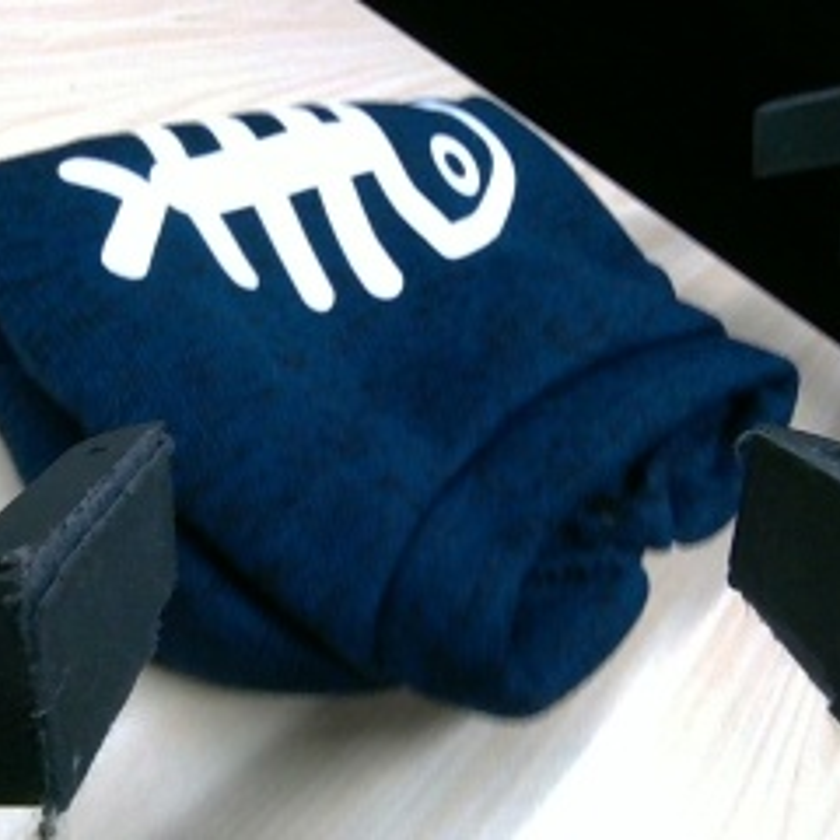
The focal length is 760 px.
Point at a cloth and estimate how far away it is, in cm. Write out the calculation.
Pixel: (348, 383)
Opposite edges: (66, 144), (618, 640)
Size in pixels = √((618 − 66)² + (640 − 144)²) = 742 px
Actual size ≈ 16.1 cm
Distance from the camera = focal length × actual size ÷ size in pixels = 760 × 16.1 ÷ 742 = 16.5 cm
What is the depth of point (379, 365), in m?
0.18
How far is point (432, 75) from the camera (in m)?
0.39
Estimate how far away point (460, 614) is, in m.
0.13
